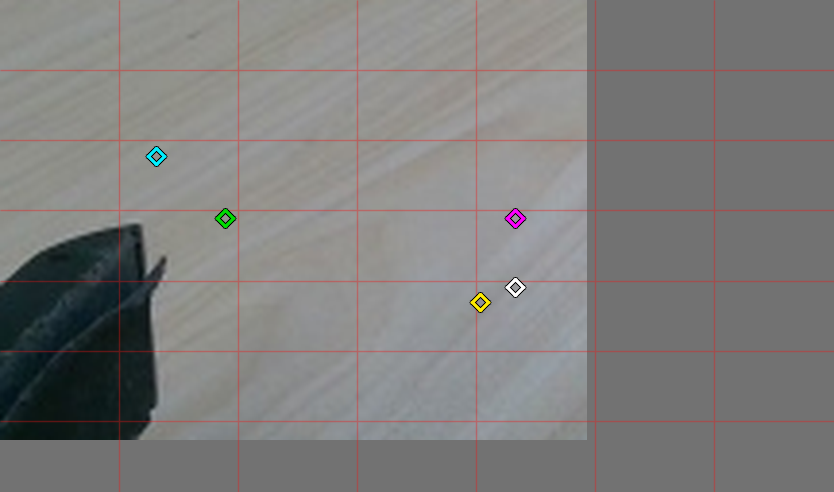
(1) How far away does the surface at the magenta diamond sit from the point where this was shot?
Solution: 19.0cm
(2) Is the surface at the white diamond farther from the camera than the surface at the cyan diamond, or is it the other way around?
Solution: the surface at the cyan diamond
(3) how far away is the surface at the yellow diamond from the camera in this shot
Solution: 17.9cm
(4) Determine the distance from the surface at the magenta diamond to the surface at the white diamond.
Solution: 1.9cm
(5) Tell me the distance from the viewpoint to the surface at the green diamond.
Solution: 20.6cm
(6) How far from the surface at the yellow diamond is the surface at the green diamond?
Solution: 6.5cm
